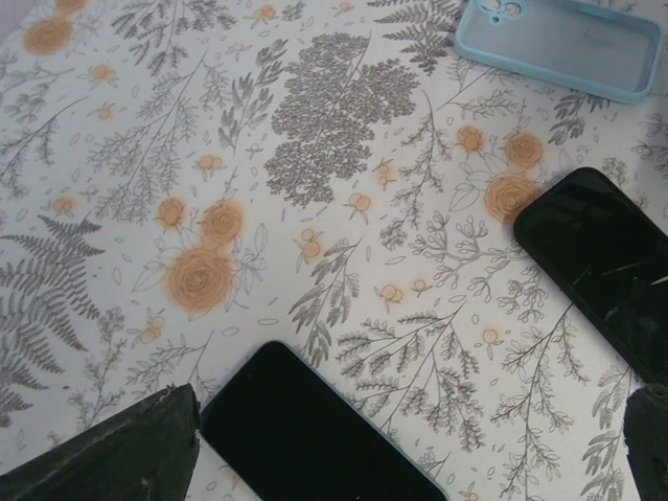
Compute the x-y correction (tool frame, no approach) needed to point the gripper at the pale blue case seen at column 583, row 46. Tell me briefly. Roughly 13.6 centimeters to the right and 6.6 centimeters up.
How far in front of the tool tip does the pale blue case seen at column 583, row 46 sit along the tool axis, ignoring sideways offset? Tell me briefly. 31.6 centimeters.
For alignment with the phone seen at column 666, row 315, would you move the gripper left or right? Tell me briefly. Going by the photo, right.
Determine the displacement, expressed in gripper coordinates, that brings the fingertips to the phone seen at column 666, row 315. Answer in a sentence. The hand-frame displacement from the fingertips to the phone seen at column 666, row 315 is 15.8 centimeters to the right, 8.2 centimeters down and 16.3 centimeters forward.
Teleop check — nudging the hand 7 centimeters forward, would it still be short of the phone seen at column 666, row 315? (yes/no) Yes.
